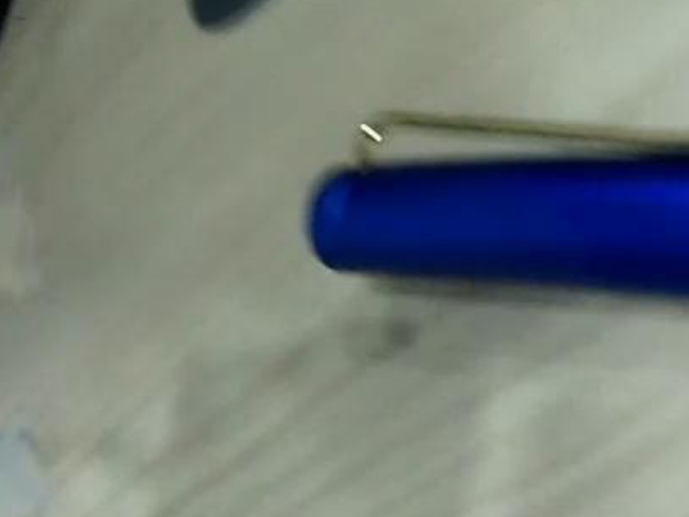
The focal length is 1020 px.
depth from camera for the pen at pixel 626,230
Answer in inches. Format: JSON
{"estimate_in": 3.2}
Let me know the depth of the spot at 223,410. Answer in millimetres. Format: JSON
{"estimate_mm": 129}
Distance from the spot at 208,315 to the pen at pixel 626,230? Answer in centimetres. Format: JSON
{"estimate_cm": 7.2}
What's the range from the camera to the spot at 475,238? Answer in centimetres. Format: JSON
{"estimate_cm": 9.3}
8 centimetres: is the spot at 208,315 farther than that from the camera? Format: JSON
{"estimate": true}
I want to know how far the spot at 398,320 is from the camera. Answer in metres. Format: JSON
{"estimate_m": 0.112}
